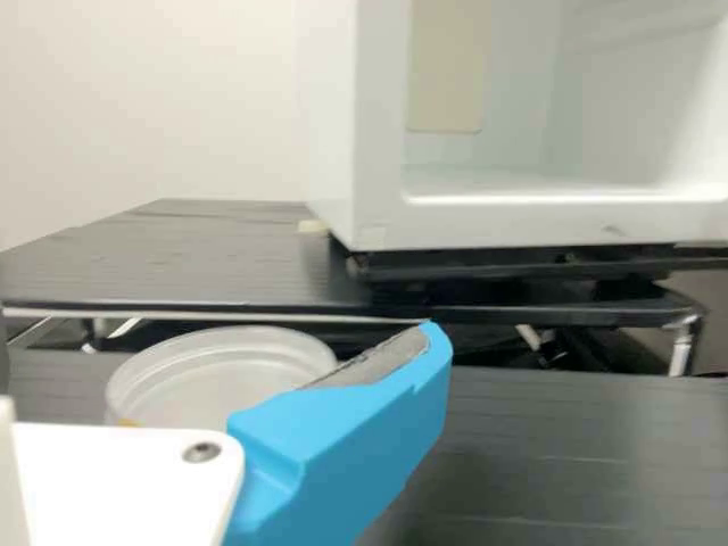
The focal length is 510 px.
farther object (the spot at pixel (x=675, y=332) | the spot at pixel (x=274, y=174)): the spot at pixel (x=274, y=174)
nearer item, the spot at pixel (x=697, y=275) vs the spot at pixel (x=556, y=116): the spot at pixel (x=697, y=275)
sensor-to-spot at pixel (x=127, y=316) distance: 0.383 m
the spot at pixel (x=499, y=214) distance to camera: 0.371 m
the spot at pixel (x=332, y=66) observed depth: 0.381 m
